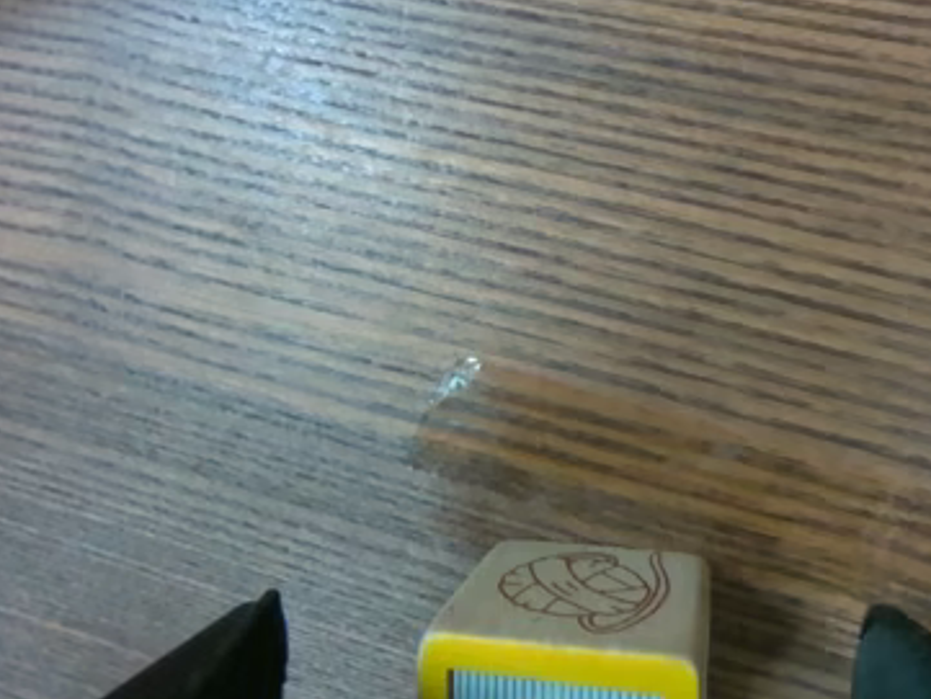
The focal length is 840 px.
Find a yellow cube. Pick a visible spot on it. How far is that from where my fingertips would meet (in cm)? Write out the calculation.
Where the fingertips would meet: at (568, 644), depth ≈ 9.5 cm
Yellow cube: at (563, 659), depth ≈ 8.2 cm
Ahead = object depth - fingertip depth = 8.2 - 9.5 = -1.3 cm
Right of the fingertips ≈ 0.0 cm
Down from the fingertips ≈ -0.3 cm
Total distance = √(ahead² + right² + down²) = √((-1.3)² + 0.0² + (-0.3)²) = 1.3 cm
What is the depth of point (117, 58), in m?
0.121
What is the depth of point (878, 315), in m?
0.103
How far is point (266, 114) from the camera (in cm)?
11.7
